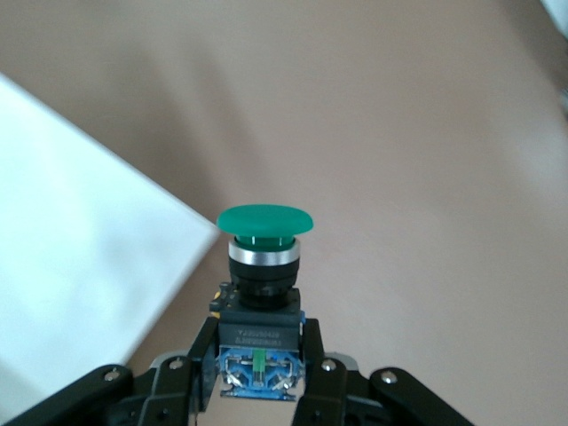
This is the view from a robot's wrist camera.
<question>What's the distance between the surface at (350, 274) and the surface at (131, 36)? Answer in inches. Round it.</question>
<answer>14</answer>
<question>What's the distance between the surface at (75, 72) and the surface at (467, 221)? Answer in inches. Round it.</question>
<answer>19</answer>
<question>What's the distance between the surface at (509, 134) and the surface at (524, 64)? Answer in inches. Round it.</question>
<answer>3</answer>
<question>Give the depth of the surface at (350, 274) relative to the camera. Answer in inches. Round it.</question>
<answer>15</answer>
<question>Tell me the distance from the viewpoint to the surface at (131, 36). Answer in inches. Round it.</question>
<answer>15</answer>
